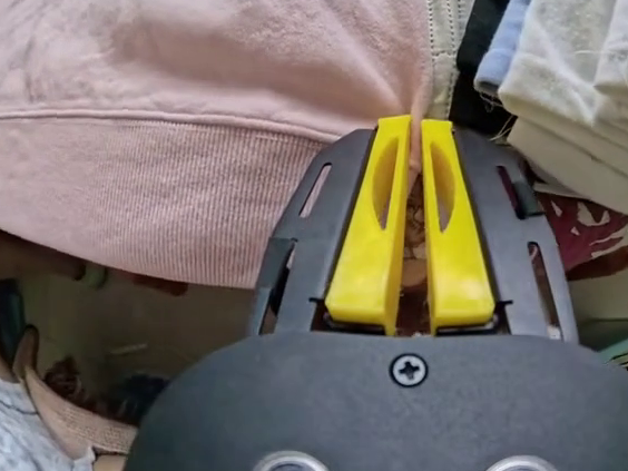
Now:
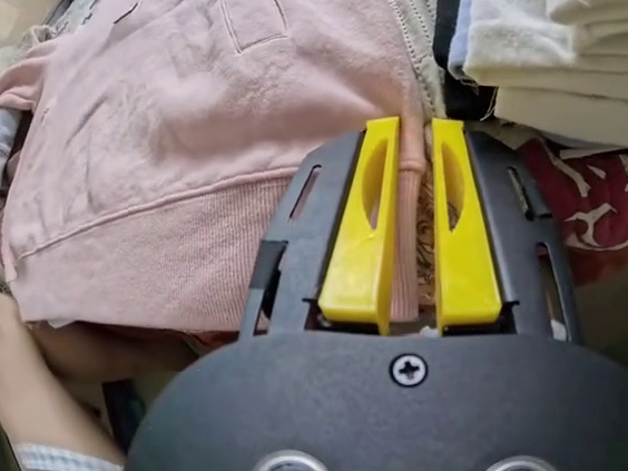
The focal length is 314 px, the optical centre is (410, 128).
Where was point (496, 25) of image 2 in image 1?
[541, 64]
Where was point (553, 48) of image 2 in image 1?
[580, 105]
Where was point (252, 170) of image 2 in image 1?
[249, 115]
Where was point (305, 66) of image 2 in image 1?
[332, 22]
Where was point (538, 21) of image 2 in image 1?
[574, 76]
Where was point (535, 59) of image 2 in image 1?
[563, 109]
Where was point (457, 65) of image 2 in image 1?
[487, 81]
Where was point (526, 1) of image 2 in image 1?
[568, 51]
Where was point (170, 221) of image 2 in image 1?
[128, 141]
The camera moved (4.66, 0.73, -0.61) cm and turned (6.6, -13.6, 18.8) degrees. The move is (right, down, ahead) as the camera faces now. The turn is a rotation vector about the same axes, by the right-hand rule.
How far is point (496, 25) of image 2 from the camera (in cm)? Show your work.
Same point in image 1: (541, 64)
Lens distortion: too large to triangulate
Depth ≈ 13.9 cm
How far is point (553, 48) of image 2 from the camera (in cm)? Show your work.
Same point in image 1: (580, 105)
Lens distortion: too large to triangulate
Depth ≈ 12.9 cm
